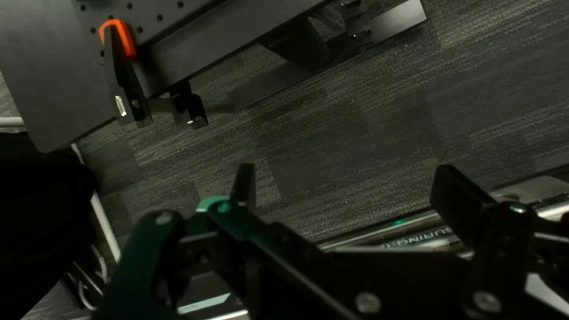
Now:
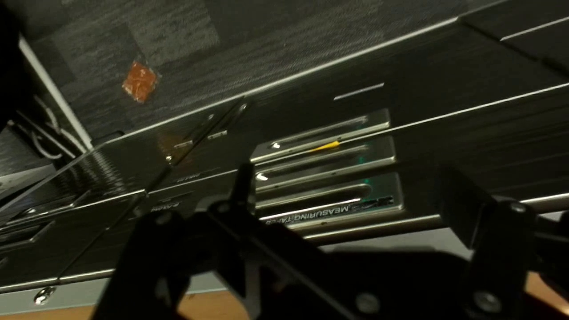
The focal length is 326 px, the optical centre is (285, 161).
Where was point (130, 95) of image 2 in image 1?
hidden
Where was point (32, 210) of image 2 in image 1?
out of view
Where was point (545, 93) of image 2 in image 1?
out of view
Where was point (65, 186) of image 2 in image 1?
out of view
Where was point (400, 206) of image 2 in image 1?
out of view
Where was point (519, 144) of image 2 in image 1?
out of view
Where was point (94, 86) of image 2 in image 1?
hidden
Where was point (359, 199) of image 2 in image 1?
out of view
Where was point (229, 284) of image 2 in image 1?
on the gripper
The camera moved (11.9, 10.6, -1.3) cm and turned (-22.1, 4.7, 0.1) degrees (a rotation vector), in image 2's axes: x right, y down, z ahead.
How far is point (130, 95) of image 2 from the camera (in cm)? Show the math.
In image 1: hidden, so can't triangulate
Depth ≈ 135.5 cm
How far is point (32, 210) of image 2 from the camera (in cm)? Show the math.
In image 1: out of view, so can't triangulate
Depth ≈ 74.4 cm
